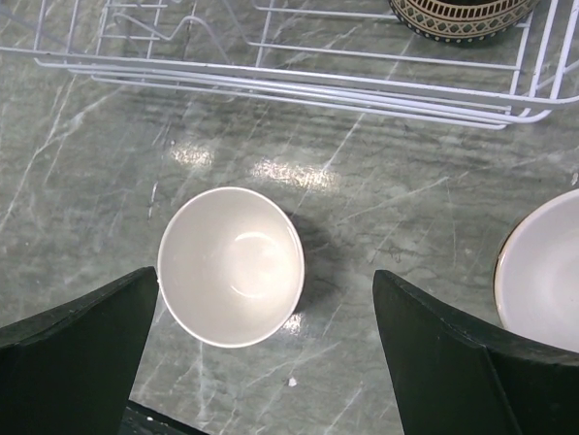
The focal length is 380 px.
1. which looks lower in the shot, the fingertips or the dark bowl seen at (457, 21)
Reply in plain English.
In the shot, the fingertips appear lower than the dark bowl seen at (457, 21).
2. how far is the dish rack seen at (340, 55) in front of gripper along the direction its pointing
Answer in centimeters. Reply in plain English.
The fingertips would draw level with the dish rack seen at (340, 55) after a forward move of 23.7 centimeters.
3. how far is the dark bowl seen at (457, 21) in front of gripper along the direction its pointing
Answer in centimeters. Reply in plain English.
The fingertips would draw level with the dark bowl seen at (457, 21) after a forward move of 18.6 centimeters.
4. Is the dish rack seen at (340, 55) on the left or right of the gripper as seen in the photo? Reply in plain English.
Horizontally, the dish rack seen at (340, 55) is offset from the gripper to the right.
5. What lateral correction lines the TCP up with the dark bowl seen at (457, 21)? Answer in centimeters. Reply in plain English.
Laterally, the dark bowl seen at (457, 21) lies away from the gripper tips by 12.4 centimeters right.
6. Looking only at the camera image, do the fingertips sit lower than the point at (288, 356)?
No.
